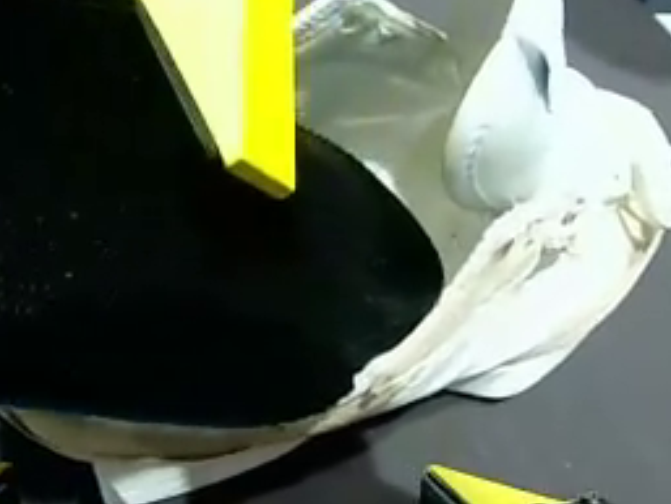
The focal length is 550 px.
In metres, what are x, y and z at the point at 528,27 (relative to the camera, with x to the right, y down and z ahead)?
(0.036, -0.040, 0.090)

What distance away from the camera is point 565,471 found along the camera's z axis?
0.662ft

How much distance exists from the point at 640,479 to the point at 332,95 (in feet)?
0.674

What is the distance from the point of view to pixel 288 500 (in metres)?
0.181

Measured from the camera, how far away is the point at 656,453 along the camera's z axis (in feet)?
0.692

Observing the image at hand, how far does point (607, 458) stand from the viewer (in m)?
0.207

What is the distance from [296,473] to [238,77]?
0.511 feet

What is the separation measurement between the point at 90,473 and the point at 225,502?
0.050 metres

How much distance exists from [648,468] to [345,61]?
21.2 cm

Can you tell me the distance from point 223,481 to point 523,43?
0.165m

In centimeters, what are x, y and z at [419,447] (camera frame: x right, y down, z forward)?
(3.3, 7.3, 19.8)

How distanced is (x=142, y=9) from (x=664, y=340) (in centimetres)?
26.6

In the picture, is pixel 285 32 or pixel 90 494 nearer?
pixel 285 32

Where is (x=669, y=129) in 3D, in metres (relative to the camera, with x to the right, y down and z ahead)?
(0.225, -0.082, 0.313)

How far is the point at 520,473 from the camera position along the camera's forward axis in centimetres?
19.9

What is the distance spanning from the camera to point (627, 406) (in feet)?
0.719

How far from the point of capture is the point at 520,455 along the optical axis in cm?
20.2

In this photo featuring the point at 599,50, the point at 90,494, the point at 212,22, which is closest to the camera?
the point at 212,22

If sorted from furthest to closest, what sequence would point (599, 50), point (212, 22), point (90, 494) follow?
point (599, 50) → point (90, 494) → point (212, 22)

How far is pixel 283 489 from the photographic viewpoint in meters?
0.183

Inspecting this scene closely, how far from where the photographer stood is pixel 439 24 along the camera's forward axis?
313 mm

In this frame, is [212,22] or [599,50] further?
[599,50]

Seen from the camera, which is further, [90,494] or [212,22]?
[90,494]
